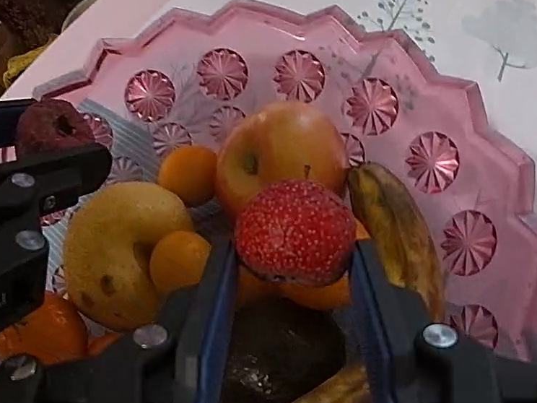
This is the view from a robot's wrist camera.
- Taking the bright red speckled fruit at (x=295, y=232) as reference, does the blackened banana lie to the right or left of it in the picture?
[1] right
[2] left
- [1]
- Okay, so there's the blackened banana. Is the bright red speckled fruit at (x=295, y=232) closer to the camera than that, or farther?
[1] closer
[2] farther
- [1]
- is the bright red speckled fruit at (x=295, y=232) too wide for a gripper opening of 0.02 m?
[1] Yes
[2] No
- [1]
